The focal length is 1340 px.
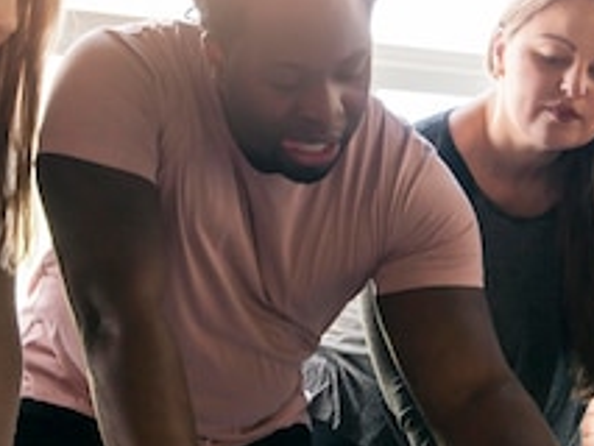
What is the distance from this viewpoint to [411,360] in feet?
4.31

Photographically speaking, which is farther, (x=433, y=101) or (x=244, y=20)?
(x=433, y=101)

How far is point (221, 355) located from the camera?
1.36 meters

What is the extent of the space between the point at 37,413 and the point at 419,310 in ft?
1.37

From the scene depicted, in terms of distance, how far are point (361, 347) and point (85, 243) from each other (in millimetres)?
611

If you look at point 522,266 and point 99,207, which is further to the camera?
point 522,266

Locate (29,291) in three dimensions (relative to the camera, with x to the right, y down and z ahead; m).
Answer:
(-0.32, 0.08, 1.60)

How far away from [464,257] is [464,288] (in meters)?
0.03

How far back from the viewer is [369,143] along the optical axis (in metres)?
1.34

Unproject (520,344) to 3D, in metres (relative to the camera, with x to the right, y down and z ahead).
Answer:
(0.26, 0.14, 1.60)

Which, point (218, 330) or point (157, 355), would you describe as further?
point (218, 330)

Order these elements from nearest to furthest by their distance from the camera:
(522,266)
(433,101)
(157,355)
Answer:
(157,355) < (522,266) < (433,101)

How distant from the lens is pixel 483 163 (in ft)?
5.39

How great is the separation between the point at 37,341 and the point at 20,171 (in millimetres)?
213

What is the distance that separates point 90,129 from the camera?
47.8 inches

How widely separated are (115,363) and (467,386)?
338 millimetres

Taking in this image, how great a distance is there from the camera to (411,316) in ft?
4.33

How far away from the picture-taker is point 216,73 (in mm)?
1288

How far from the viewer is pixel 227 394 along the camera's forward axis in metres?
1.38

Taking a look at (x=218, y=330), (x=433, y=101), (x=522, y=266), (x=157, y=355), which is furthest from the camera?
(x=433, y=101)

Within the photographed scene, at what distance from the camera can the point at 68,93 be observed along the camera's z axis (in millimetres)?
1245

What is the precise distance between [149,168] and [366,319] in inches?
16.3

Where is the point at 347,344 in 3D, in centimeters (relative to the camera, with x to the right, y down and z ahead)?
(6, 15, 173)
